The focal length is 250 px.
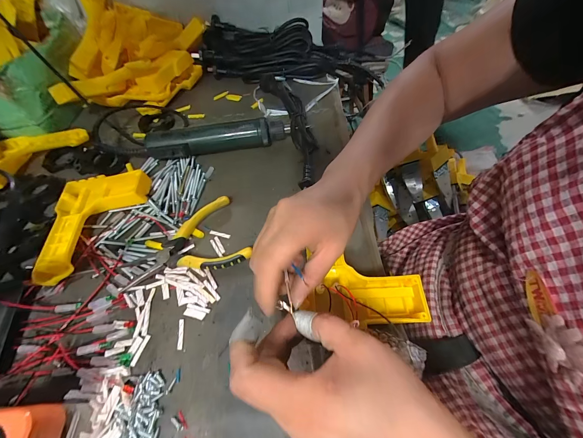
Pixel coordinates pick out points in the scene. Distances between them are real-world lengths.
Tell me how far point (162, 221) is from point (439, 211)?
108.1 cm

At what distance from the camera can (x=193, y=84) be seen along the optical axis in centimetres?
50.9

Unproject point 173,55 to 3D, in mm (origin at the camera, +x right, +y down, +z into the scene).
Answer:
(-219, -303, 461)

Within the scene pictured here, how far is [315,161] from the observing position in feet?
1.21

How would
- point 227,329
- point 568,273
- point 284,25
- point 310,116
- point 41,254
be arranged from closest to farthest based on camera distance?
point 568,273 < point 227,329 < point 41,254 < point 310,116 < point 284,25

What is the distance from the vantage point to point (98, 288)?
0.28m

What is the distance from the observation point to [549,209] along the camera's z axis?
0.537 ft

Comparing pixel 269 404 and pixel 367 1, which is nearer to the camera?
pixel 269 404

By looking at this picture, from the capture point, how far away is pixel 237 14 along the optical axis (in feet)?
2.00

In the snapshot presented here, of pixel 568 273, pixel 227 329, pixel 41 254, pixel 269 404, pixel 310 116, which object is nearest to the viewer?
pixel 269 404

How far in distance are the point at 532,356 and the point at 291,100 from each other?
448 millimetres

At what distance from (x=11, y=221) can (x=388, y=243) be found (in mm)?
560

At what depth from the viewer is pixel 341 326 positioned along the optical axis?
162mm

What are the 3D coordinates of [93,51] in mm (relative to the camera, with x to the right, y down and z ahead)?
(-373, -315, 467)

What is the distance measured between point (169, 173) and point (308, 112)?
25.0 centimetres

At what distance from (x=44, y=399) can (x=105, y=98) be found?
485mm

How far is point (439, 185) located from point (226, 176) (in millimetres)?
973

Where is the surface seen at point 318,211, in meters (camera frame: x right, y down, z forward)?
(0.020, -0.005, 0.178)

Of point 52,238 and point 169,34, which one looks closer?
point 52,238

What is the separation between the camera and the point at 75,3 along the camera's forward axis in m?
0.47

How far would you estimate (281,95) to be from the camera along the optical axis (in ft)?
1.47

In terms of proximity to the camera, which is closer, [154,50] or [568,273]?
[568,273]

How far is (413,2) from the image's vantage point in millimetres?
1028
